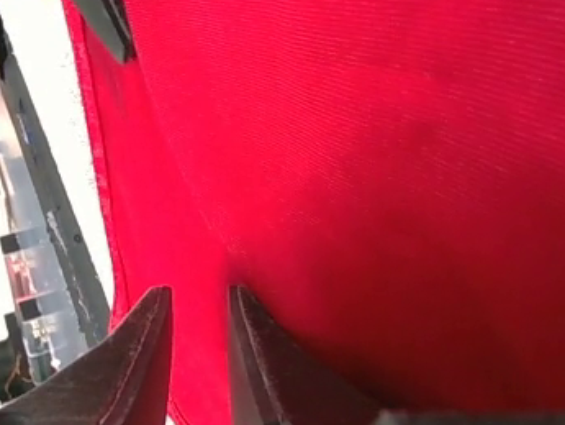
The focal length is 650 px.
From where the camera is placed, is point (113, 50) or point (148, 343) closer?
point (148, 343)

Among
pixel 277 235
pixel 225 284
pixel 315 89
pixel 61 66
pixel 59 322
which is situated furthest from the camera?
pixel 59 322

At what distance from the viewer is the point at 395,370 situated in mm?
100

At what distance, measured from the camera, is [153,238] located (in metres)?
0.20

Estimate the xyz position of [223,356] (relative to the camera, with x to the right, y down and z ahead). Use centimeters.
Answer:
(-1.6, 3.9, 17.2)

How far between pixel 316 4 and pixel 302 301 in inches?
2.14

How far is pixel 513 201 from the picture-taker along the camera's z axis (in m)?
0.07

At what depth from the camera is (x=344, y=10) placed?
0.09 m

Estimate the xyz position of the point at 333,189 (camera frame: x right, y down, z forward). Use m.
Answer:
(0.008, -0.004, 0.101)

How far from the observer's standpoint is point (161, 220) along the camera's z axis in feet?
0.63

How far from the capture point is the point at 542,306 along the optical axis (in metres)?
0.07

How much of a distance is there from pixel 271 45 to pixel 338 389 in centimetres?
5.5

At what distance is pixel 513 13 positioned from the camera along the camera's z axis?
64 millimetres

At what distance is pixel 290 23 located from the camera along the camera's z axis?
99 mm

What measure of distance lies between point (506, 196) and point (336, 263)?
40 millimetres

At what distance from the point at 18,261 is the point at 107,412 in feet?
2.92

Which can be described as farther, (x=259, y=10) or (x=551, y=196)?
(x=259, y=10)

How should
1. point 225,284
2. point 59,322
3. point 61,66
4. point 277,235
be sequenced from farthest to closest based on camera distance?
point 59,322 → point 61,66 → point 225,284 → point 277,235

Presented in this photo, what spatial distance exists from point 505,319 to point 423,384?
0.02 m

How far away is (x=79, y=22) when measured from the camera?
0.22 metres

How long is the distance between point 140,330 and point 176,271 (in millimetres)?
81

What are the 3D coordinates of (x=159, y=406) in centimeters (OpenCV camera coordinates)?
(-1.9, 3.0, 9.6)

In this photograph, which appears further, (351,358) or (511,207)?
(351,358)
